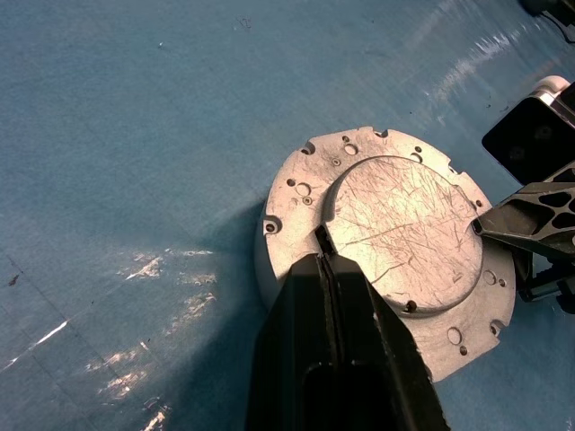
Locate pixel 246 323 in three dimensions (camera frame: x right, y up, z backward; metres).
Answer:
(-0.015, -0.038, -0.127)

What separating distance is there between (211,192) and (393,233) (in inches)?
2.90

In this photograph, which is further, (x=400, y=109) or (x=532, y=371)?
(x=400, y=109)

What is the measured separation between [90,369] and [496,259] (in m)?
0.138

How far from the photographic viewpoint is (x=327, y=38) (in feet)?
0.782

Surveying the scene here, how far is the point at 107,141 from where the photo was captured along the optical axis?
0.134 metres

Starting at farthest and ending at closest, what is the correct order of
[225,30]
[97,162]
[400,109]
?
1. [400,109]
2. [225,30]
3. [97,162]

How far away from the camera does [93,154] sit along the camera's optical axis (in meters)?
0.129

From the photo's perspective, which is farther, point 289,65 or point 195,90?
point 289,65

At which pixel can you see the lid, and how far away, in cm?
(404, 225), 11.3 cm

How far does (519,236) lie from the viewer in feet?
0.425

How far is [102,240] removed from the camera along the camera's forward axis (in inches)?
4.62

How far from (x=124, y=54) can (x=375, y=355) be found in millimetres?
162

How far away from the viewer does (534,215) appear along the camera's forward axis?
0.457ft

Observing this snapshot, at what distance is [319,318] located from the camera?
0.229 feet

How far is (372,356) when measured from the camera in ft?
0.202

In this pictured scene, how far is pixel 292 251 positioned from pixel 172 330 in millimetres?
48

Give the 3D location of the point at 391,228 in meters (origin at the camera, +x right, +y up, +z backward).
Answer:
(0.032, -0.003, -0.111)
